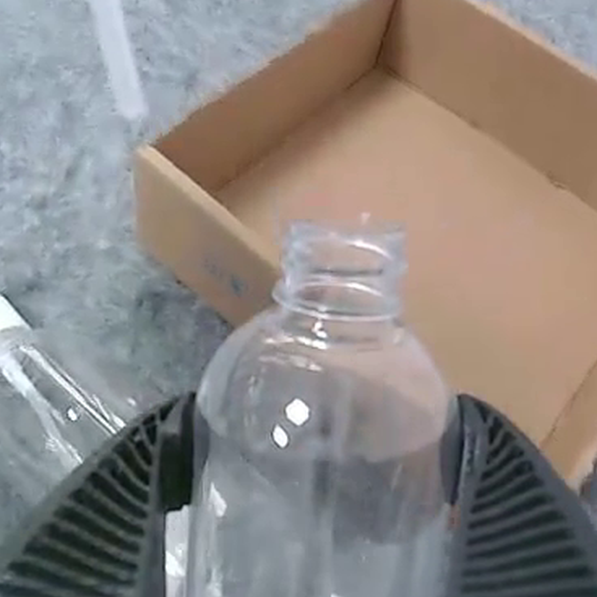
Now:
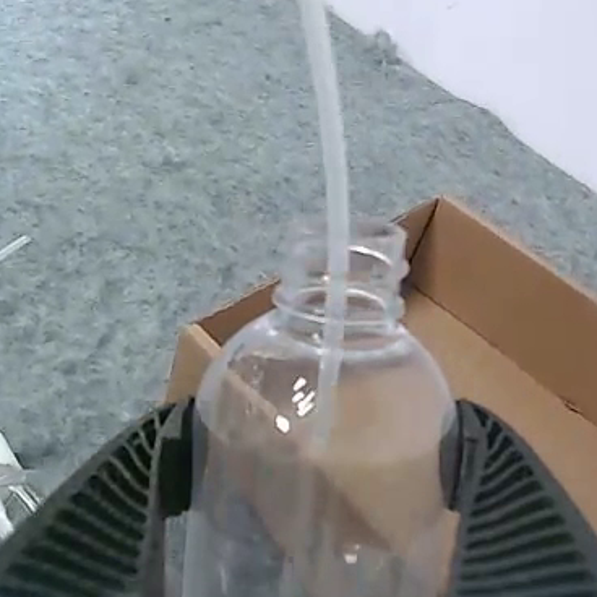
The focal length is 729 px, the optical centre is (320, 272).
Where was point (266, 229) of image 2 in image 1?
[228, 25]
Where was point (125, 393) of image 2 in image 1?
[100, 222]
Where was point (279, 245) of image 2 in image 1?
[244, 43]
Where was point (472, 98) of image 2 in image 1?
out of view
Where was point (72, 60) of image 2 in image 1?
out of view
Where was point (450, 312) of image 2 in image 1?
[430, 97]
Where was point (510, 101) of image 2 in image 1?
out of view
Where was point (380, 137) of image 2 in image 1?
out of view
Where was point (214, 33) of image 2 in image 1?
out of view
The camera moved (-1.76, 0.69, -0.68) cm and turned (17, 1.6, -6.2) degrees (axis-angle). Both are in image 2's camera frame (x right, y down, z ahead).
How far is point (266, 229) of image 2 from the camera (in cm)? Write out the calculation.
In image 1: (228, 25)
Lens distortion: small
Without the rotation = (228, 25) rotated by (-17, -1.6, 6.2) degrees = (227, 240)
Shift in x = 227 − 266 = -39 px
Pixels from centre = 227 − 320 = -93 px
Depth = (focal length × move right − pixels from centre × move ahead) / shift = (729 × (-1.76) − (-93) × (-0.68)) / (-39) = (-1283.04 − 63.24) / (-39) = -1346.28 / (-39) = 34.5 cm
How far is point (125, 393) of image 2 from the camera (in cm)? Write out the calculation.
In image 1: (100, 222)
Lens distortion: small
Without the rotation = (100, 222) rotated by (-17, -1.6, 6.2) degrees = (68, 416)
Shift in x = 68 − 125 = -57 px
Pixels from centre = 68 − 320 = -252 px
Depth = (focal length × move right − pixels from centre × move ahead) / shift = (729 × (-1.76) − (-252) × (-0.68)) / (-57) = (-1283.04 − 171.36) / (-57) = -1454.4 / (-57) = 25.5 cm
